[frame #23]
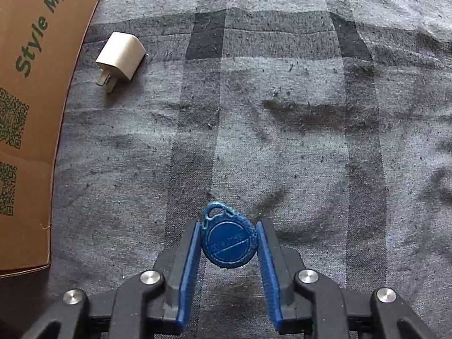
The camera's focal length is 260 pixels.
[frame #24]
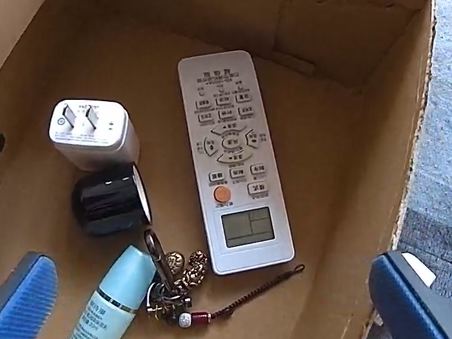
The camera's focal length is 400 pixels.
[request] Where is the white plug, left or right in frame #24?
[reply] Left.
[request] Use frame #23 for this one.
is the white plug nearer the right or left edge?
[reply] Left.
